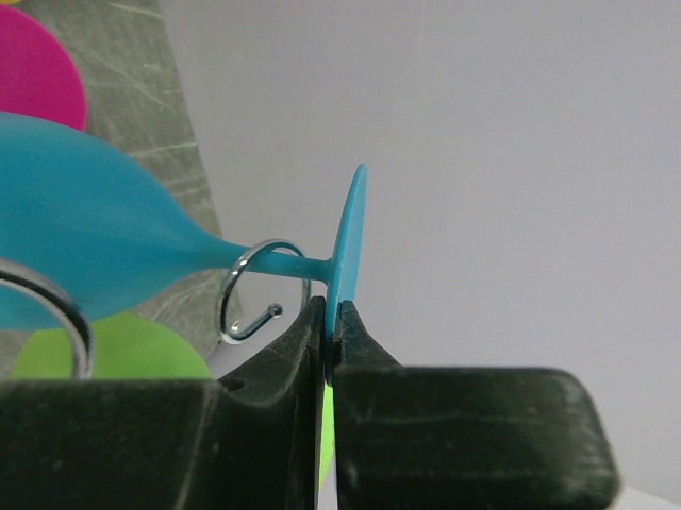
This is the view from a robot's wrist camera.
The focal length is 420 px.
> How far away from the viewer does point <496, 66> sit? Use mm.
I'd estimate 348 mm.
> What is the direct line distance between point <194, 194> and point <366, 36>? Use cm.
Looks like 31.8 cm.
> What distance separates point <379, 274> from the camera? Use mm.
Point <379, 274> sits about 545 mm away.
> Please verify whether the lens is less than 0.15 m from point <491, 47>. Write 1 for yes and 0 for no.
0
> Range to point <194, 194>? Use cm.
Its depth is about 56.9 cm.
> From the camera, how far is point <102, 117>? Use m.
Around 0.422 m.
